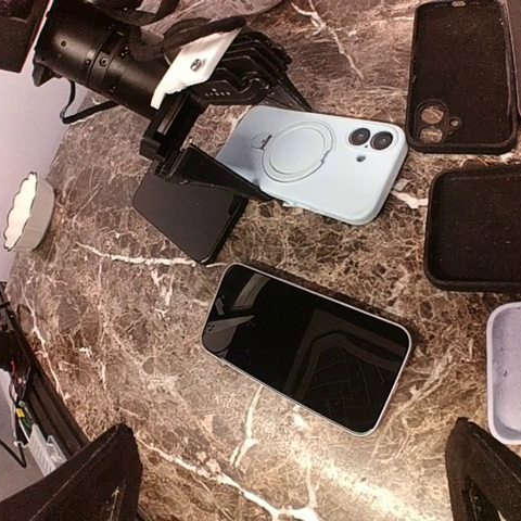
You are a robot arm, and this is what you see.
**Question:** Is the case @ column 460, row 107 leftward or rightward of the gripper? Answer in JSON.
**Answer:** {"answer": "right"}

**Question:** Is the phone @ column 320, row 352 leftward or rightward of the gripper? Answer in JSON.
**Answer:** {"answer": "right"}

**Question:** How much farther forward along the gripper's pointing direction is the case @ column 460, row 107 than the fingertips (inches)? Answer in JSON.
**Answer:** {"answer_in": 7.1}

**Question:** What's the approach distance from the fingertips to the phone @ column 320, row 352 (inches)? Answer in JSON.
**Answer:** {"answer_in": 4.6}

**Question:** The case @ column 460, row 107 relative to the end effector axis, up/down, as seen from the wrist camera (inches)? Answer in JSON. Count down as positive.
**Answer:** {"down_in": -3.4}

